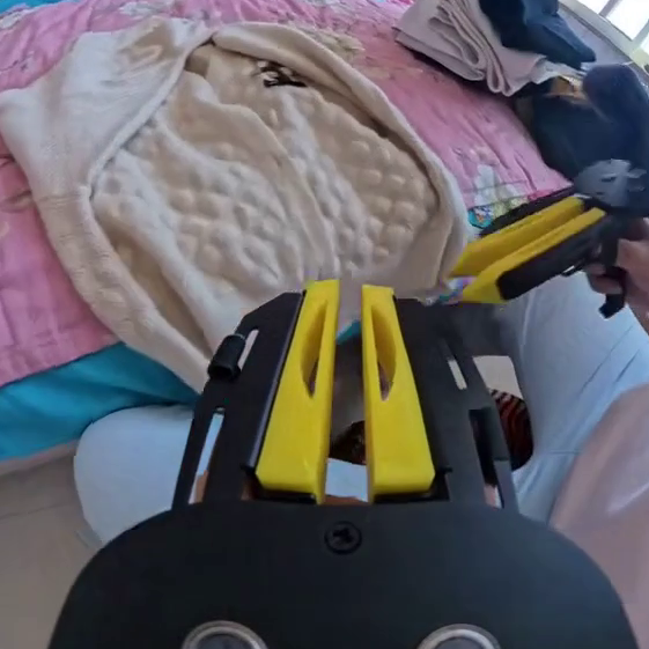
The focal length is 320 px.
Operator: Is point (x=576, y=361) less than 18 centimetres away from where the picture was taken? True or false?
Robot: false
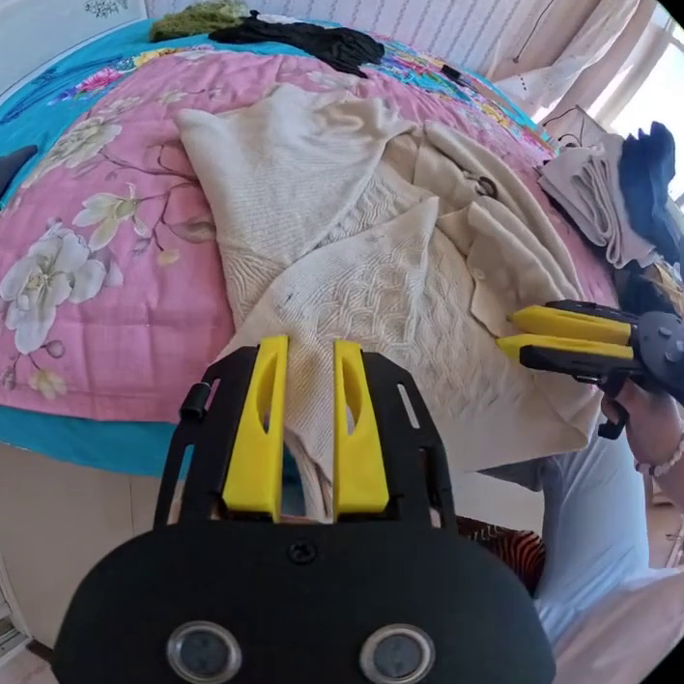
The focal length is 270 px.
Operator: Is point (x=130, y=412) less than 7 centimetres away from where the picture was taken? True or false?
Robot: false
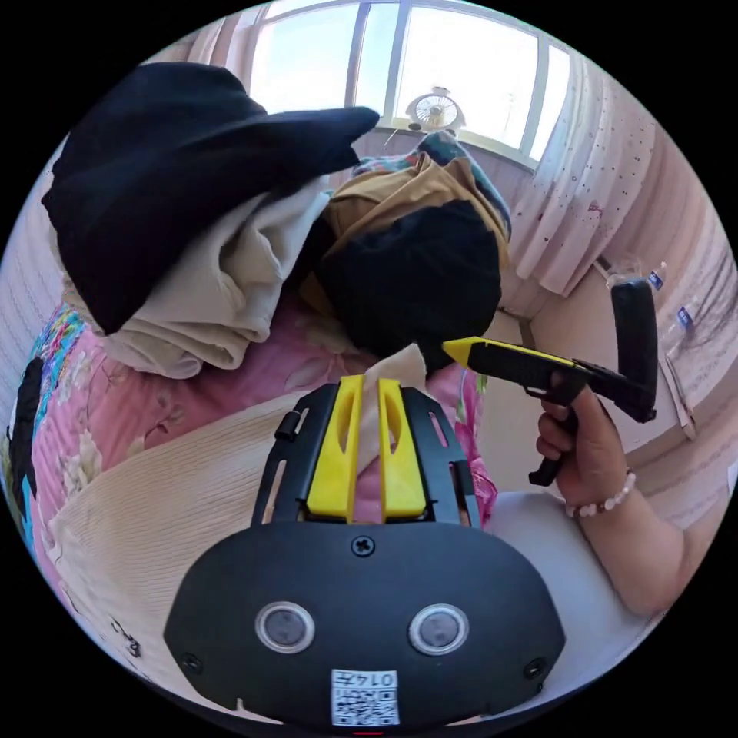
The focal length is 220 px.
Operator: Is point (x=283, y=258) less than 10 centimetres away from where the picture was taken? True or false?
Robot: false
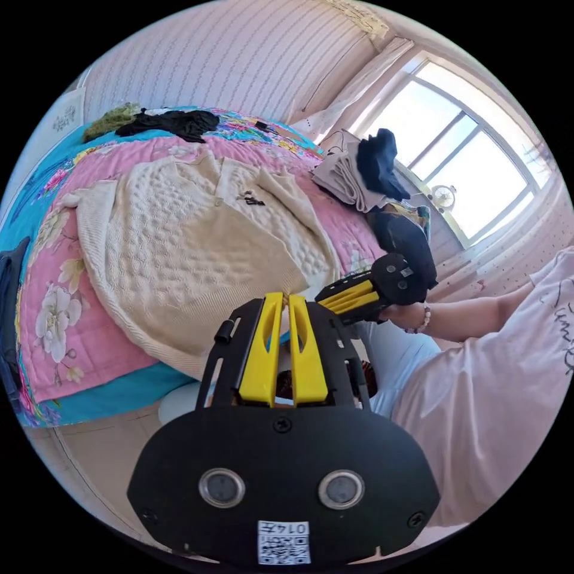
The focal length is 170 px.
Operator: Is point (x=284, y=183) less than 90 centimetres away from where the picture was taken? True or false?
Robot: true
